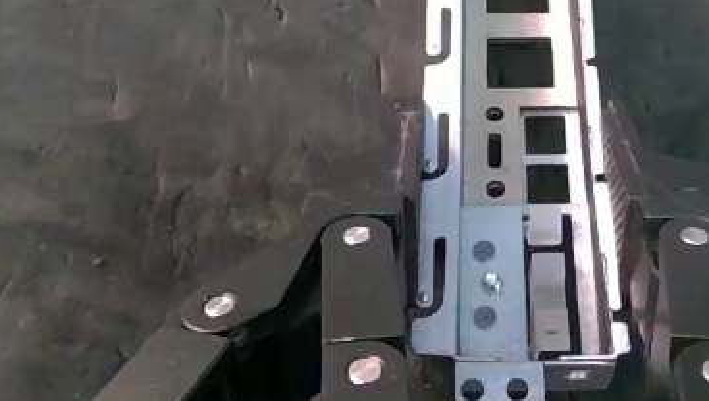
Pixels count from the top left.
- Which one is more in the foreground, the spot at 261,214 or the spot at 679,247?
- The spot at 679,247
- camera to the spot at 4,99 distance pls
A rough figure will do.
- Roughly 15 cm
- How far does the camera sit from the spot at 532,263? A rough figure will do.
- Roughly 14 cm
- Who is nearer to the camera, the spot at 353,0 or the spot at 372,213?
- The spot at 372,213
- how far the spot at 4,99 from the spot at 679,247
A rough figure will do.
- Roughly 11 cm
